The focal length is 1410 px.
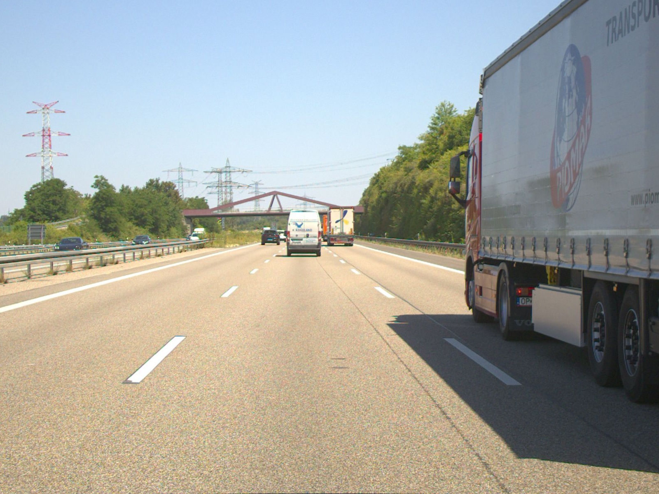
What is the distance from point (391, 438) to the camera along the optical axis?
414 inches

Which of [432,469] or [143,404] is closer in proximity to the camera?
[432,469]

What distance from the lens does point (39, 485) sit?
847 centimetres

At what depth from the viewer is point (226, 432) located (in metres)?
10.6

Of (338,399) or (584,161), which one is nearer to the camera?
(338,399)

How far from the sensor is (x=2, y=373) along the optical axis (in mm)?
14878

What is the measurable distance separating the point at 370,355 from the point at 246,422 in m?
6.21

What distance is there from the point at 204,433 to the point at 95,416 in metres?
1.29

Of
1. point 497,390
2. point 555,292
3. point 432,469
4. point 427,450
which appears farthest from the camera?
point 555,292

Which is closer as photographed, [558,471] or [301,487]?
[301,487]

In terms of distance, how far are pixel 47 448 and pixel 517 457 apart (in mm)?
3322

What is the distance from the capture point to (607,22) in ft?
45.0

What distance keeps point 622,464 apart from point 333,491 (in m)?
2.22

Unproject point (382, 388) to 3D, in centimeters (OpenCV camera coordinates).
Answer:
(51, 138, 1384)

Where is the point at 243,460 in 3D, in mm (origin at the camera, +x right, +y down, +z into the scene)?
(-585, 1431, 9544)

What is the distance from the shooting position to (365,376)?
14.9 m

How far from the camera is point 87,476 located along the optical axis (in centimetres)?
873

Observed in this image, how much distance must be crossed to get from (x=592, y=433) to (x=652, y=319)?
1.85 m

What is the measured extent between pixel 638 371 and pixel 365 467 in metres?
4.46

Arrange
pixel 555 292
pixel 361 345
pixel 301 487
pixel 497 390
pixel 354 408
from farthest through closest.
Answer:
pixel 361 345, pixel 555 292, pixel 497 390, pixel 354 408, pixel 301 487

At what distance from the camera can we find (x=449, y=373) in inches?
599

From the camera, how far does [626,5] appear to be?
13140mm

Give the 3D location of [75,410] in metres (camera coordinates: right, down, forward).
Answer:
(-2.14, 1.37, 11.91)
